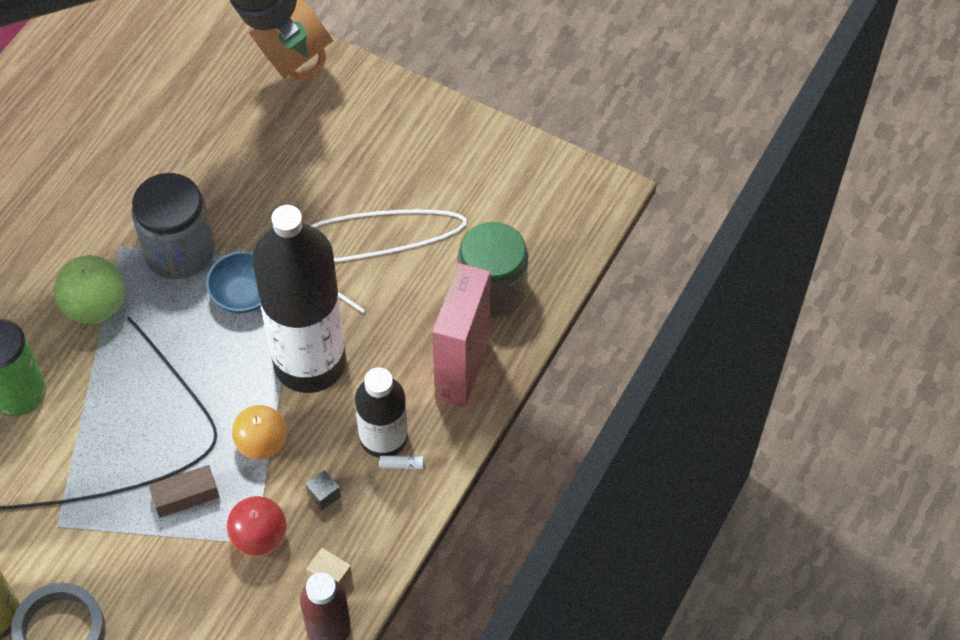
What depth would a depth sensor at the camera report for the jar at pixel (172, 226), in cm? -> approx. 211 cm
is the spot at (504, 567) behind the bowl at pixel (234, 283) depth-wise -> yes
Estimate how far the spot at (504, 567) lies from the jar at pixel (172, 226) in the physical scene. [cm] -> approx. 88 cm
Relative to the camera, is the bottle at pixel (325, 609) nearer than the spot at (328, 8)? -> yes
Which is the far one, the spot at (435, 338) or the spot at (908, 74)? -> the spot at (908, 74)
Range to the spot at (309, 637), in cm? -> approx. 197 cm
The spot at (179, 180) is how far from the camera, in cm? -> approx. 215 cm
